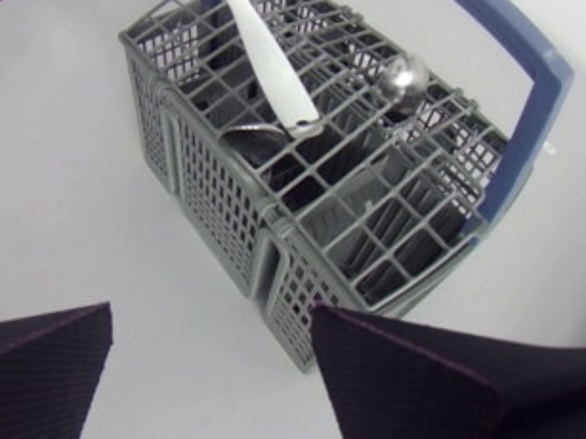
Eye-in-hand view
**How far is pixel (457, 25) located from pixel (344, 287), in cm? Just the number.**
52.7

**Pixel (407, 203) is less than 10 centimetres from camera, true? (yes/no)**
no

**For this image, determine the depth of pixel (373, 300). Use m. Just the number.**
0.166

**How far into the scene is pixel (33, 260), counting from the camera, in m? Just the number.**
0.267

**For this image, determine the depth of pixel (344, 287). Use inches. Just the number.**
6.5

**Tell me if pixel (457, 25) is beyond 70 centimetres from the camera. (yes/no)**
no

